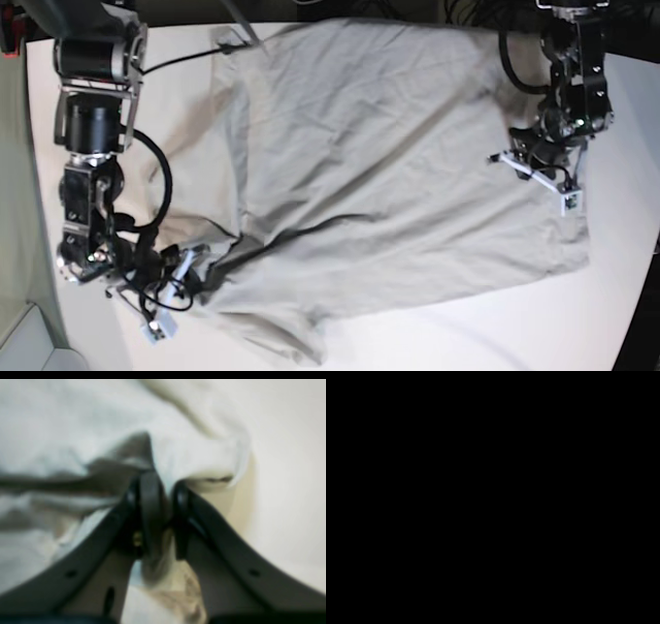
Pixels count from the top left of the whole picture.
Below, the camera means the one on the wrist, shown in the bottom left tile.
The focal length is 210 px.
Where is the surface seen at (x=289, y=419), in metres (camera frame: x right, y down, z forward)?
(0.127, -0.083, 0.205)

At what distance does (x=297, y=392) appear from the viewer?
209 millimetres

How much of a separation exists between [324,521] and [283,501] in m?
0.042

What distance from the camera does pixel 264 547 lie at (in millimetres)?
188

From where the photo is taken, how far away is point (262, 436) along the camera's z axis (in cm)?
20.3

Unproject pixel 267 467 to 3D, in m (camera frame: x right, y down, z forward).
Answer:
(0.102, -0.033, 0.199)

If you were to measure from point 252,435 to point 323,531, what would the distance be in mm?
113

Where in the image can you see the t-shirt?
(18, 424)

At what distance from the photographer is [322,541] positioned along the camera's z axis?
7.39 inches

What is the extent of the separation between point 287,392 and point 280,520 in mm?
132

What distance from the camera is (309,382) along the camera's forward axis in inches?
8.28

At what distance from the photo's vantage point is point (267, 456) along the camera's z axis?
20.0cm

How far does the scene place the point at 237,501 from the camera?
0.195 m

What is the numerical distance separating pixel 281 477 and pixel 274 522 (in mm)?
45

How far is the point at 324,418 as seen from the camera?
0.204 metres
